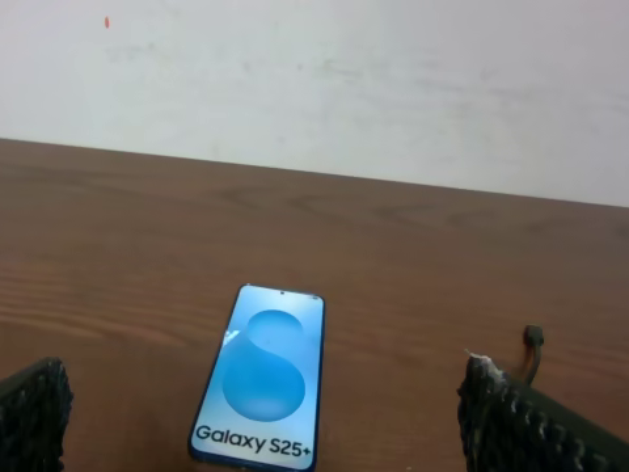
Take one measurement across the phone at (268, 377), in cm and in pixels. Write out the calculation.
Physical span ≈ 7.3 cm
Edges: (211, 371), (319, 384)
Span in the image = √((319 − 211)² + (384 − 371)²) = 109 px
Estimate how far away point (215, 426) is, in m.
0.252
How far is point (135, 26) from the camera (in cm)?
52.0
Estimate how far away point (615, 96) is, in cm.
56.5
